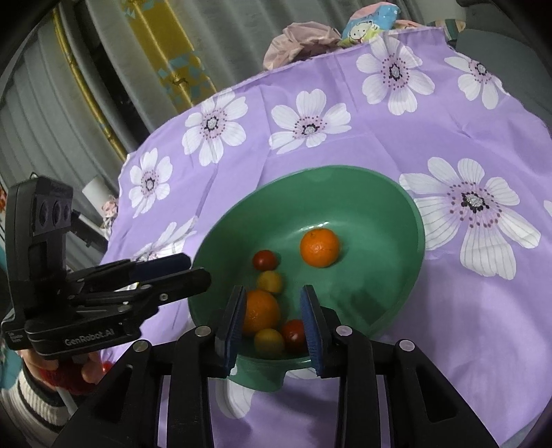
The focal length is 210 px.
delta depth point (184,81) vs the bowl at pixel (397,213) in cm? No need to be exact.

56

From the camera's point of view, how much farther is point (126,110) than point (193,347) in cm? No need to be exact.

69

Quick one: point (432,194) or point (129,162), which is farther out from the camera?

point (129,162)

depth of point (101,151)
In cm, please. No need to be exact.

86

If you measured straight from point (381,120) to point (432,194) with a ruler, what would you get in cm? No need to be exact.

30

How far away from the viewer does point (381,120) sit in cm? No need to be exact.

41

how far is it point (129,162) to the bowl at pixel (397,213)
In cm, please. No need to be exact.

83

